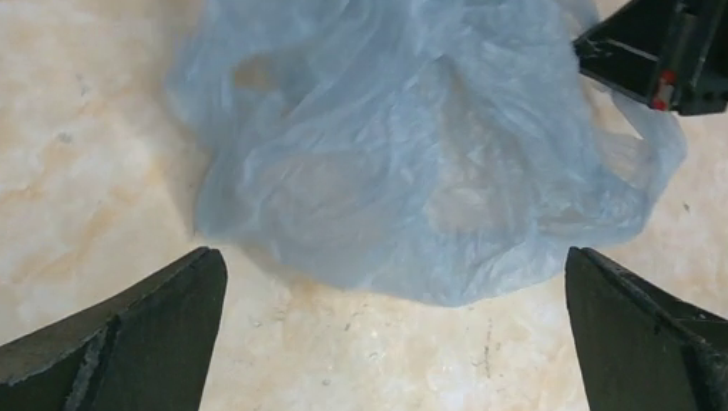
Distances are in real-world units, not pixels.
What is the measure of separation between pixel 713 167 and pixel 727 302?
99 mm

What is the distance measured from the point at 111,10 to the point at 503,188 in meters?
0.226

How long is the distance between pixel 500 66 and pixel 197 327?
23.7cm

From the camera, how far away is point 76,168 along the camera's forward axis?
275 millimetres

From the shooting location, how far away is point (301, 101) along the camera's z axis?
0.945 feet

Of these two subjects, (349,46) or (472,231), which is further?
(472,231)

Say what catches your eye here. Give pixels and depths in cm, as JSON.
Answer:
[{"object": "bag", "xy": [392, 115], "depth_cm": 29.7}]

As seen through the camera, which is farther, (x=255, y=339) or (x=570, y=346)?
(x=570, y=346)

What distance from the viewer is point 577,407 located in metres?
0.363

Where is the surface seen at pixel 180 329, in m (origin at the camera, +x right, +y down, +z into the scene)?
(-0.036, 0.024, 0.122)

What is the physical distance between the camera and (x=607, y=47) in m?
0.346

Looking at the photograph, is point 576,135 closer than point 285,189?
No

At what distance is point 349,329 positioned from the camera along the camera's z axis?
31.4 cm

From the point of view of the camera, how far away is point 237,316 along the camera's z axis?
0.294 metres

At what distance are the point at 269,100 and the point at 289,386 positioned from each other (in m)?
0.137

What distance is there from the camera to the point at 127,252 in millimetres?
279

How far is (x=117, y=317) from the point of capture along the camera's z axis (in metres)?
0.100

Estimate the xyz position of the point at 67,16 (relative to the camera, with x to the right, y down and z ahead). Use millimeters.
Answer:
(-135, -87, 283)
